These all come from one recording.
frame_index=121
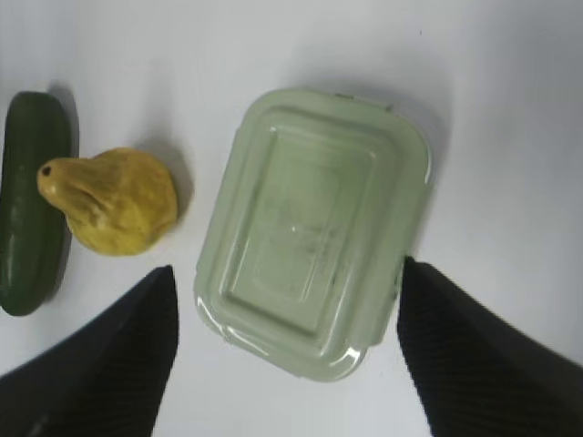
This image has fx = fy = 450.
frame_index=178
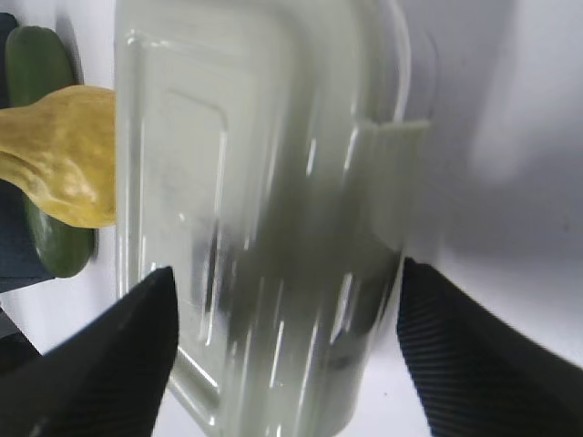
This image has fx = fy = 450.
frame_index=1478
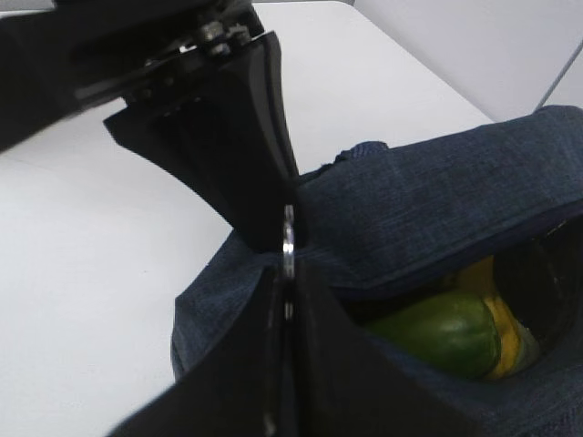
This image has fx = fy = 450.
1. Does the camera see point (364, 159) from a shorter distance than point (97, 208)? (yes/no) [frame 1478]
yes
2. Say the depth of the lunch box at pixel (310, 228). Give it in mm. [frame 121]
216
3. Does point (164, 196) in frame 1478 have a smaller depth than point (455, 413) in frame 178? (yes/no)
no
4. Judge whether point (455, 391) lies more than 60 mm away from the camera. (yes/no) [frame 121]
yes
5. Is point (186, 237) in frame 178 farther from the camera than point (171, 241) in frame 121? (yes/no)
no
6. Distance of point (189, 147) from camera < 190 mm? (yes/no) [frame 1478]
yes
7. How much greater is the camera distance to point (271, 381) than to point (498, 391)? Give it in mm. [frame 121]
219
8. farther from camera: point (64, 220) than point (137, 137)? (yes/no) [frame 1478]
yes
